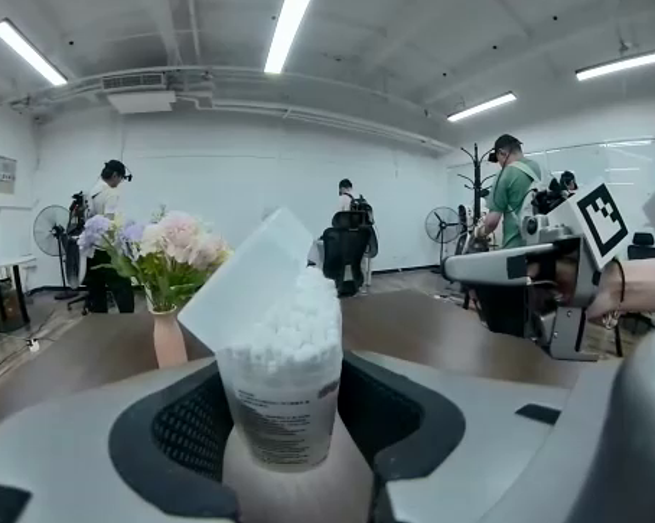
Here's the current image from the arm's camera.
Operator: what depth is the spot at pixel (117, 153) at
Give it in feet.
Robot: Looks like 6.6 ft.
Operator: Not the pixel distance, the real one: how far is the spot at pixel (117, 153) from the spot at pixel (234, 131), in feet?
Robot: Roughly 6.0 ft.
Operator: Distance of the spot at pixel (186, 202) from camera < 20 ft?
Robot: Yes.
Operator: What's the z-distance of the spot at pixel (420, 77) from the camera, in feet?
Robot: Maybe 9.9 ft.
Operator: How far away does the spot at pixel (413, 270) sit from the point where this was shot, in feet?
Robot: Looks like 15.1 ft.
